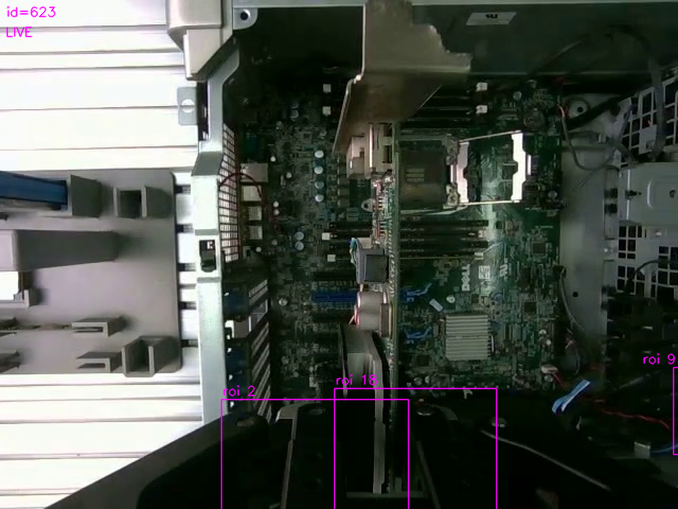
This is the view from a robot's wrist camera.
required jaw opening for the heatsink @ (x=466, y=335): 44 millimeters.
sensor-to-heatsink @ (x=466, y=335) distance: 408 millimeters.
